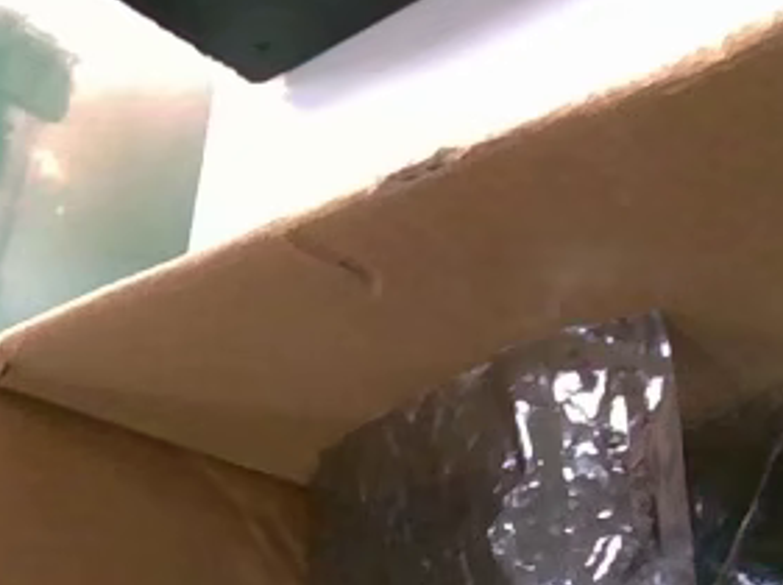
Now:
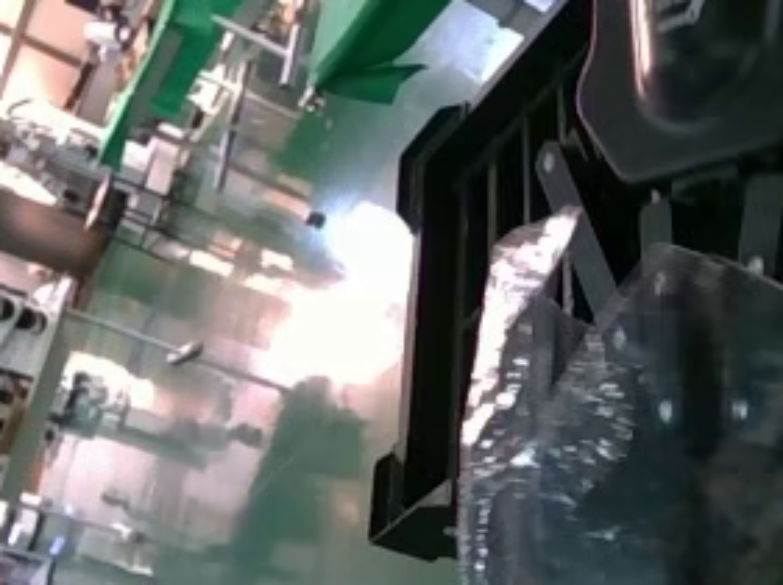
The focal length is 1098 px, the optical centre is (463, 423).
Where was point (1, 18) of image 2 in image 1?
out of view
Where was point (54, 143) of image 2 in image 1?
out of view
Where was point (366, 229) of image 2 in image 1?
out of view
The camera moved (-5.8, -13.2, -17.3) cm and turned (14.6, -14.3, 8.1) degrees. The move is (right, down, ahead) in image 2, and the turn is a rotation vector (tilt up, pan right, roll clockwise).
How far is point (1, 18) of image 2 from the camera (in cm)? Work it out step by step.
Match in image 1: out of view, so can't triangulate
Estimated depth ≈ 729.6 cm
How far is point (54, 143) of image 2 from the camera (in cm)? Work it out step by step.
Match in image 1: out of view, so can't triangulate
Estimated depth ≈ 618.6 cm
